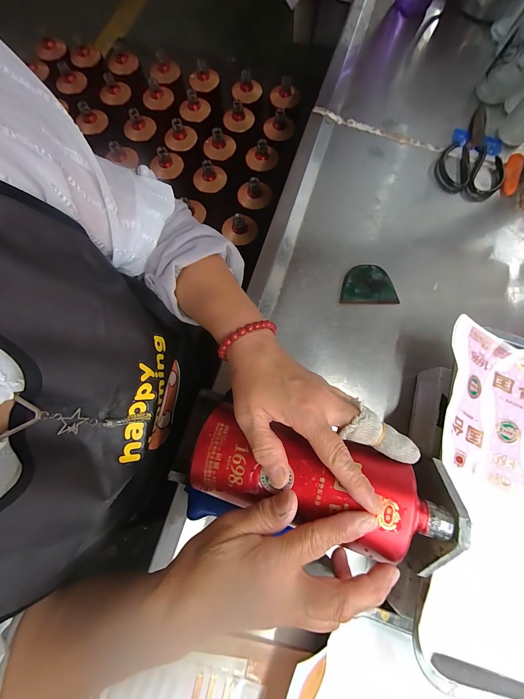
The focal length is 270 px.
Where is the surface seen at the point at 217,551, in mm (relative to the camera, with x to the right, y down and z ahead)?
(-30, 138, 188)

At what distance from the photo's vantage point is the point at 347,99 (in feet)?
1.61

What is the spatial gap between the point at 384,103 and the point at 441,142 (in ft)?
0.41

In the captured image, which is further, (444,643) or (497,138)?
(497,138)

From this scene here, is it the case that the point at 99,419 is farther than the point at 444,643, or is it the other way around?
the point at 444,643

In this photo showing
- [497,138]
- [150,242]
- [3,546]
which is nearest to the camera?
[3,546]

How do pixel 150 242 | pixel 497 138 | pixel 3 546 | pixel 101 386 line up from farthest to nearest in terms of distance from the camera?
pixel 497 138
pixel 150 242
pixel 101 386
pixel 3 546

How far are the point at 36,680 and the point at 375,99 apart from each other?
0.84m

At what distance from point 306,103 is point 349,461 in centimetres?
86.9

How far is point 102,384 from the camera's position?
0.21 m

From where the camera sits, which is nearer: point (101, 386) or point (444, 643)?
point (101, 386)

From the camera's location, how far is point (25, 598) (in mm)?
198

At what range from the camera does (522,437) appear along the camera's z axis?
31.0 cm

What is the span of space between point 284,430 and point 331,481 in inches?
2.04

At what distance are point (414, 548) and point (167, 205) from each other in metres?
0.41

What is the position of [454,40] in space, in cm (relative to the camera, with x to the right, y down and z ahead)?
(38.9, -62.2, 55.4)

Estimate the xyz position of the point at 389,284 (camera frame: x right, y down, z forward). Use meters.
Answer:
(0.184, -0.094, 0.397)

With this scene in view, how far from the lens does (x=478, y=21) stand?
548 millimetres

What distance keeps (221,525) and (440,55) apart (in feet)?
2.95

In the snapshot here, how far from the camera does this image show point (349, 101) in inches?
19.21

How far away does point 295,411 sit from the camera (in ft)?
0.68

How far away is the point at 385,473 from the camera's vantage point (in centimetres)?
21.8

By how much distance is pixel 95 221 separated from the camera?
0.756 ft
